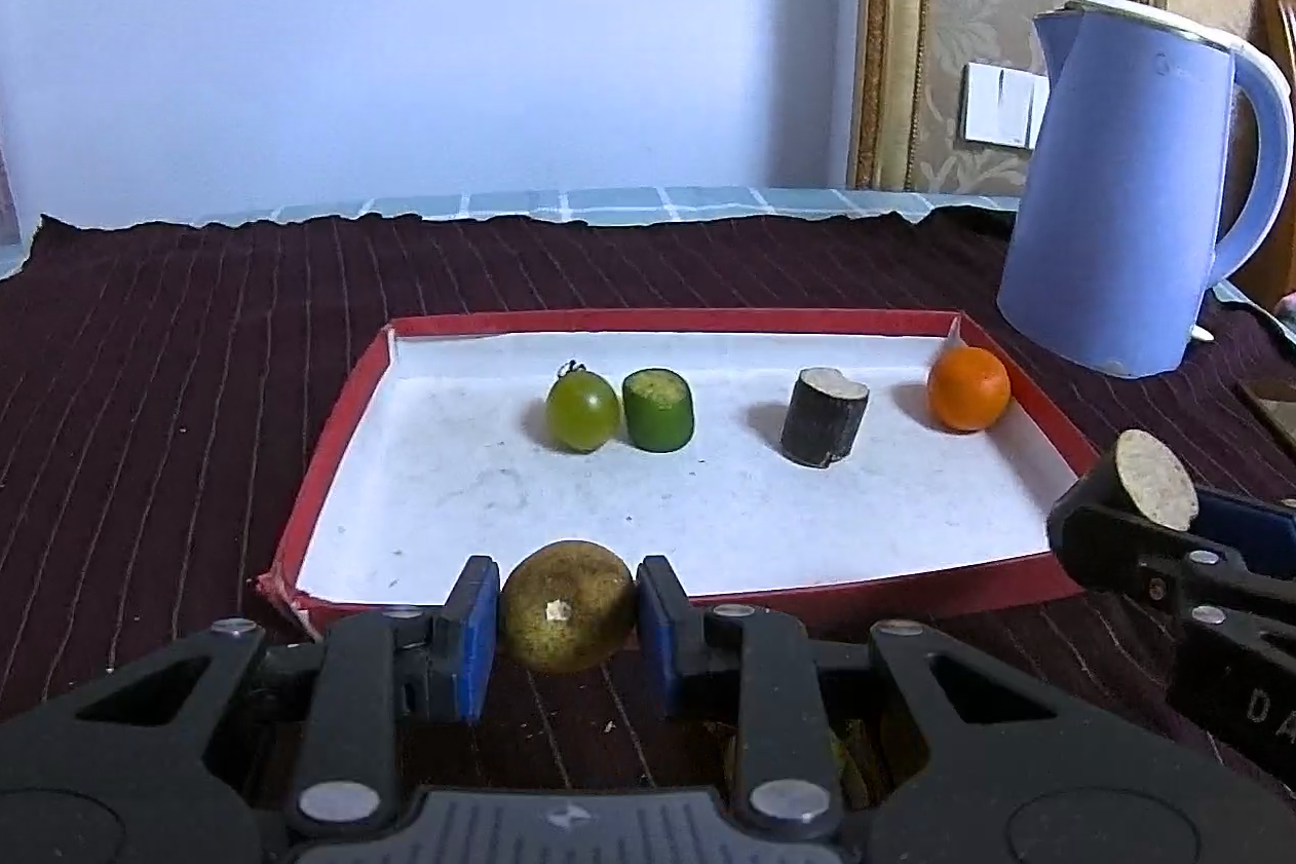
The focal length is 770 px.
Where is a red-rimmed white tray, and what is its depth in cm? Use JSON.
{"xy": [433, 465], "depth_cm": 33.1}
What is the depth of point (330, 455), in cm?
29.2
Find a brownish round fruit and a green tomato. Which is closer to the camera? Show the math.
Brownish round fruit: at (571, 599), depth ≈ 13.4 cm
Green tomato: at (582, 405), depth ≈ 32.8 cm
Depths: 13.4 < 32.8
Answer: brownish round fruit
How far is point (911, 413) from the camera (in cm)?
35.9
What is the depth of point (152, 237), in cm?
61.1
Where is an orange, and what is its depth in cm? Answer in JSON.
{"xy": [970, 390], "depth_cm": 33.1}
